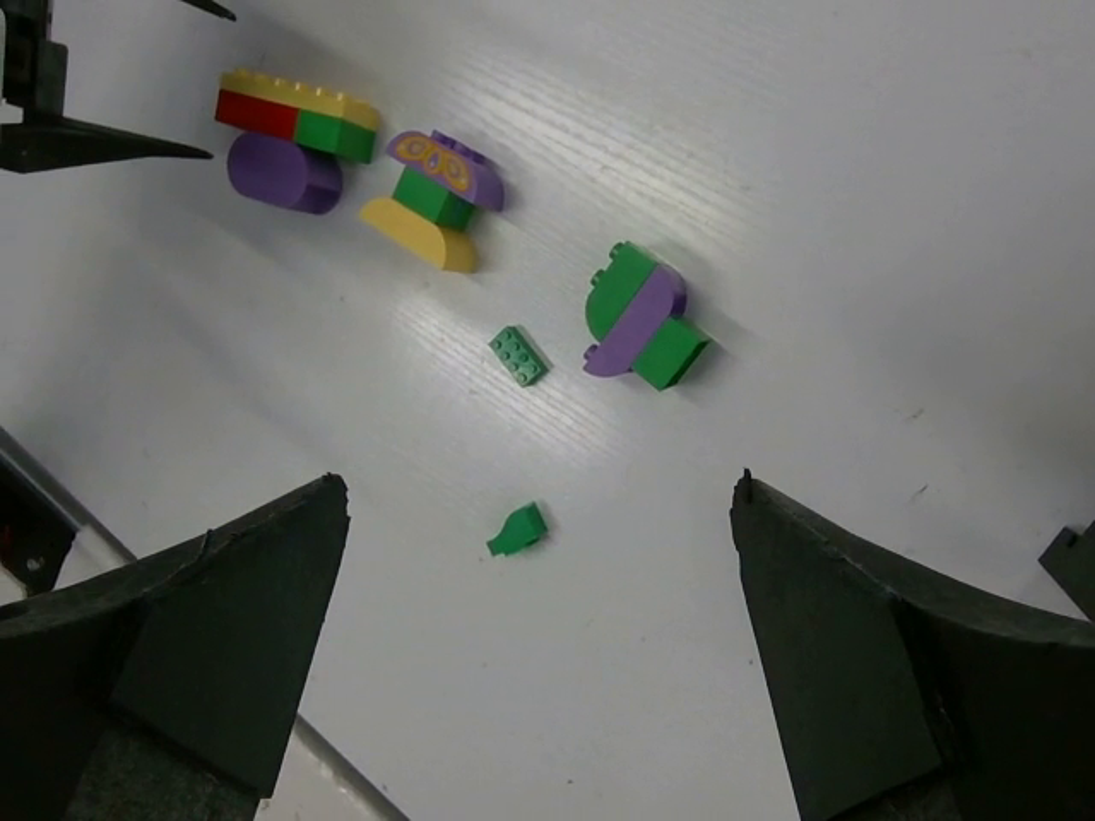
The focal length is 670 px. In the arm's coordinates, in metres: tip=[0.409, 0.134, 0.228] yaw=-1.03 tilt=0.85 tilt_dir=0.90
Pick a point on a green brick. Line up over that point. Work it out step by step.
Green brick: at (428, 197)
Going straight down, the gripper lands at: (710, 404)
Gap right in the picture: about -0.145 m
Gap up in the picture: about 0.109 m
Picture right, in the arm's axes = (cos(yaw), sin(yaw)) = (cos(-1.03), sin(-1.03)) = (0.515, -0.857)
Picture up, in the arm's axes = (-sin(yaw), cos(yaw)) = (0.857, 0.515)
Move = gap right * picture right + gap up * picture up = -0.145 * (0.515, -0.857) + 0.109 * (0.857, 0.515) = (0.019, 0.180) m
Goal = tip + move = (0.409, 0.134) + (0.019, 0.180) = (0.428, 0.314) m
Length of the move = sqrt(0.019^2 + 0.180^2) = 0.181 m
Lined up before moving (within 0.02 m)? 0.181 >= 0.02, so no
